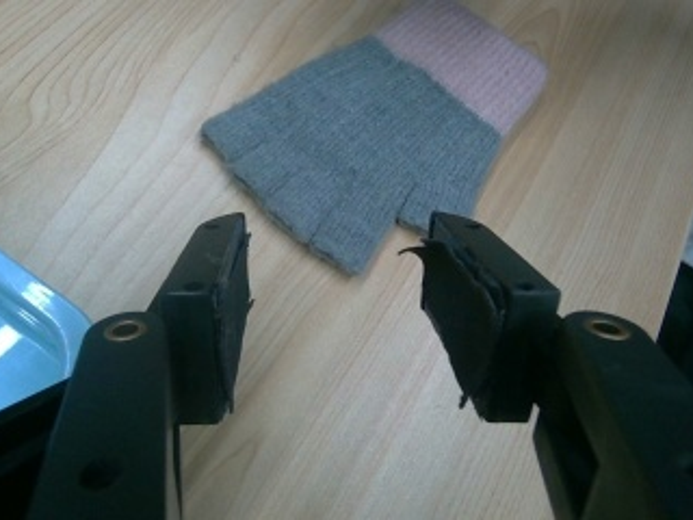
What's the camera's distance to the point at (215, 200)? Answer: 0.192 metres
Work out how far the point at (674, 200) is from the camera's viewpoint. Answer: 0.259 metres
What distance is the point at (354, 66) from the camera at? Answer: 0.237 metres
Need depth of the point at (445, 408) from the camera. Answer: 0.185 metres
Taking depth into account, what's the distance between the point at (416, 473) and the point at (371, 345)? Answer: 0.049 metres
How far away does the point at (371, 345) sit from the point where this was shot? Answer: 0.187 metres
